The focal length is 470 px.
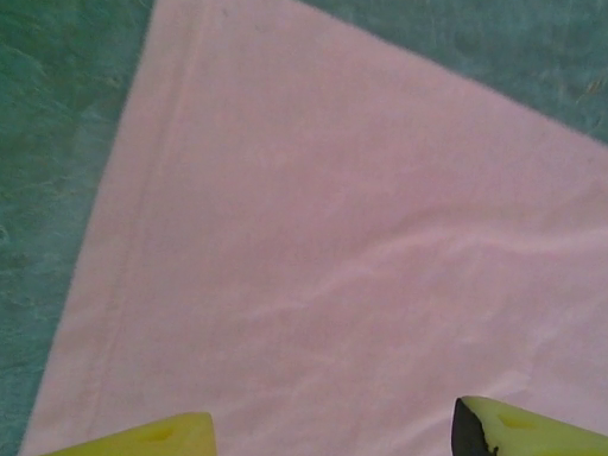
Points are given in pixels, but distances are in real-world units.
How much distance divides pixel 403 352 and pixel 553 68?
0.167 m

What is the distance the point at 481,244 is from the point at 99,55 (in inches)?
7.65

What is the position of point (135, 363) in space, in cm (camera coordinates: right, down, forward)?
(-7.1, 5.8, 19.9)

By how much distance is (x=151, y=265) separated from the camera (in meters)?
0.202

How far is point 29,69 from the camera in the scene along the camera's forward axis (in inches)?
7.76

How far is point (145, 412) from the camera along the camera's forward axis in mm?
199

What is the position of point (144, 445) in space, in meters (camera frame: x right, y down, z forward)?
(-0.026, 0.035, 0.074)

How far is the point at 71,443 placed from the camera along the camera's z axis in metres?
0.194

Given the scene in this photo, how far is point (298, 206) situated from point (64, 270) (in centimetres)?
10.2

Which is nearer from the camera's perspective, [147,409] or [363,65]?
[147,409]

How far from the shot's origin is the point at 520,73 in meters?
0.238

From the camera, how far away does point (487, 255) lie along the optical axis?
230 millimetres

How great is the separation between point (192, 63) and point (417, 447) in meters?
0.206

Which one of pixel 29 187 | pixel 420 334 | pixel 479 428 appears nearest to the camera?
pixel 479 428

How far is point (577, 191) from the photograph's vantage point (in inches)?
9.49

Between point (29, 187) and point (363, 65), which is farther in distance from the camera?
point (363, 65)

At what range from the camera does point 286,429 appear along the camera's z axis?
20.9 cm

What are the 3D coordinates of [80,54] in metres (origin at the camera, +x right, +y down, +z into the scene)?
(-0.093, -0.072, 0.201)

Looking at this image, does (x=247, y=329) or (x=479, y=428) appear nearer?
(x=479, y=428)

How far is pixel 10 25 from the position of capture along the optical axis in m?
0.197

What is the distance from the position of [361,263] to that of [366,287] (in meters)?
0.012

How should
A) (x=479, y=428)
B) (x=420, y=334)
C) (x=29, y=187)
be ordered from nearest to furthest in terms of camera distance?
(x=479, y=428) < (x=29, y=187) < (x=420, y=334)

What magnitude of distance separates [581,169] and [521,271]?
2.56 inches
